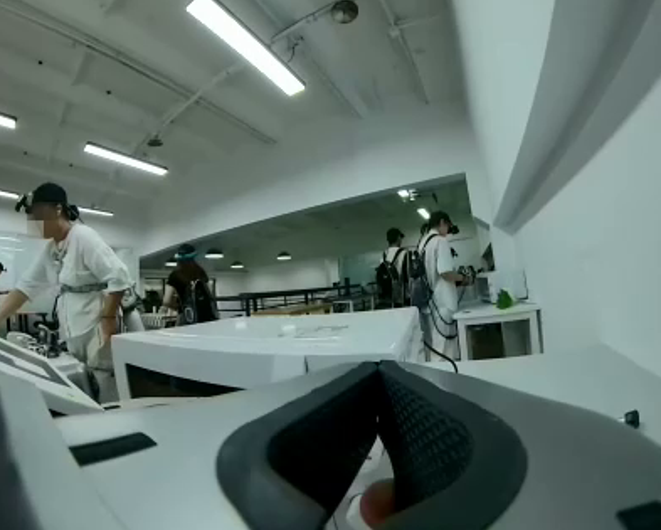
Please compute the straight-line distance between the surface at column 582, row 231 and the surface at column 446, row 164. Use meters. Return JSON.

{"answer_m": 2.10}

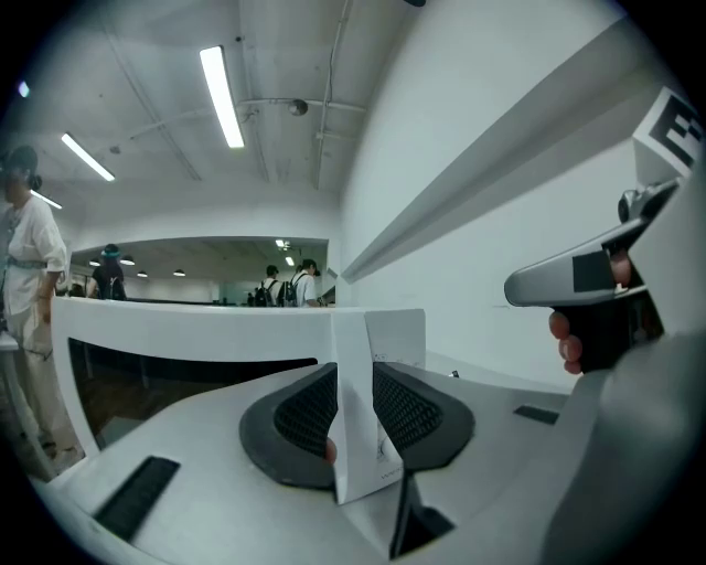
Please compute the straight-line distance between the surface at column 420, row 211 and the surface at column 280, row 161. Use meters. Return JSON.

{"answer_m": 2.60}

